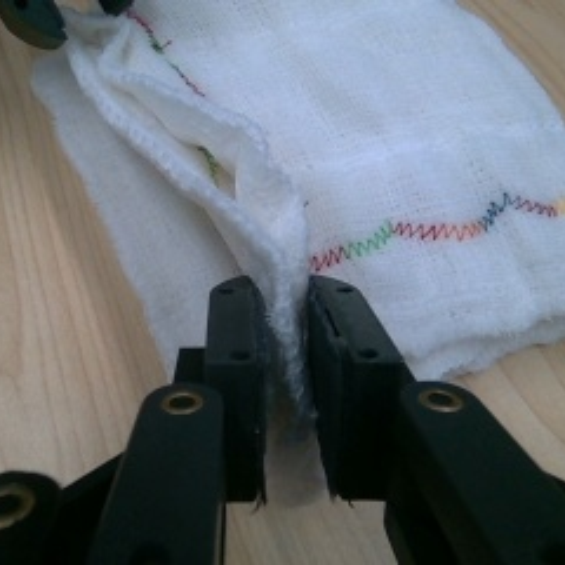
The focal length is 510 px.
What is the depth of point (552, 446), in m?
0.133
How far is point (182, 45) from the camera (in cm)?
14.9
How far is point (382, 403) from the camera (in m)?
0.072
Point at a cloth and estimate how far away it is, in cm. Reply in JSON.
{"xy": [328, 137], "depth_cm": 13.1}
